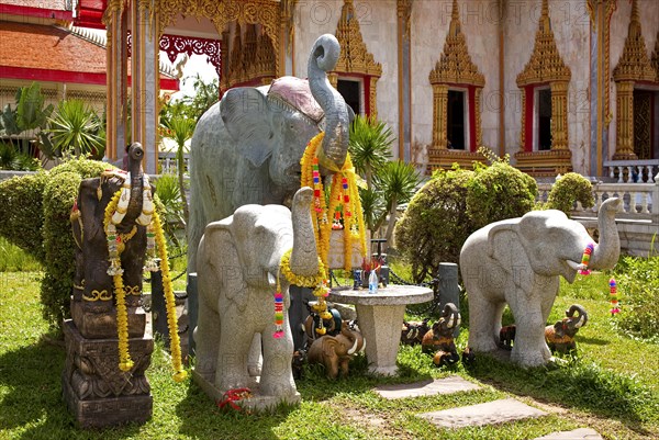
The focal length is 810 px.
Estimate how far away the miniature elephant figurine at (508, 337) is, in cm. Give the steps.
Edge pixels: (510, 324), (506, 350)
Physical size ≈ 22.9 cm
Size in the image = sqrt((510 - 506)^2 + (350 - 324)^2) = 26 px
Distance = focal length * physical size / size in the image = 810 * 22.9 / 26 = 713.4 cm
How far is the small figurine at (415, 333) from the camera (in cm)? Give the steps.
Edge pixels: (402, 328), (430, 328)
Physical size ≈ 26.2 cm
Size in the image = 430 - 402 = 28 px
Distance = focal length * physical size / size in the image = 810 * 26.2 / 28 = 757.9 cm
